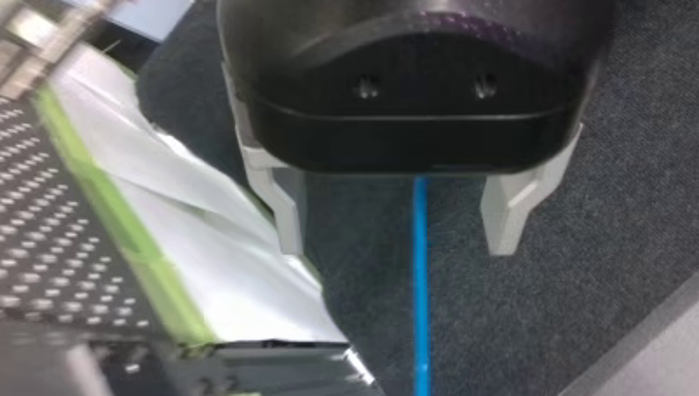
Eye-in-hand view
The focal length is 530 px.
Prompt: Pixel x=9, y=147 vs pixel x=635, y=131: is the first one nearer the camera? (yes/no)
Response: Yes

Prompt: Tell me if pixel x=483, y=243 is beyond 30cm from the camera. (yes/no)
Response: Yes

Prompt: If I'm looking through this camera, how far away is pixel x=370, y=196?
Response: ~80.4cm

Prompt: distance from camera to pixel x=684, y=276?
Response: ~57.2cm

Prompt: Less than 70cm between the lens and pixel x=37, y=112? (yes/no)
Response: Yes

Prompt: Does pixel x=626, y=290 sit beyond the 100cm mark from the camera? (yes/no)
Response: No

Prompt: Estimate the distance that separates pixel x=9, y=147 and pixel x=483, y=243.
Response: ~50.0cm

